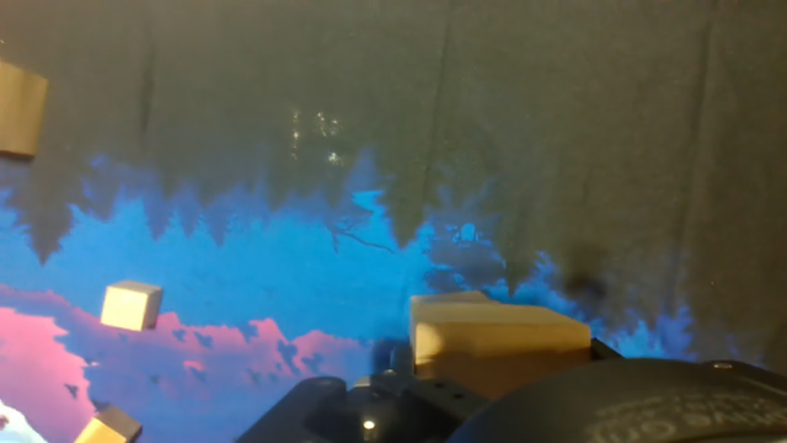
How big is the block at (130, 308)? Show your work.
Actual size: about 3.5 cm
Edge pixels: (126, 329), (136, 282)
Apparent size = sqrt((136 - 126)^2 + (329 - 282)^2) = 48 px
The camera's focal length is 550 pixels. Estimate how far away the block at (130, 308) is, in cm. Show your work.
Distance from the camera = focal length * actual size / apparent size = 550 * 3.5 / 48 = 40.1 cm
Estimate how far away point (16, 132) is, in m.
0.408
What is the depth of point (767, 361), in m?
0.472
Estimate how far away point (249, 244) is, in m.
0.447
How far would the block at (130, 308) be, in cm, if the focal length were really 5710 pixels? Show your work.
Distance from the camera = focal length * actual size / apparent size = 5710 * 3.5 / 48 = 416.4 cm
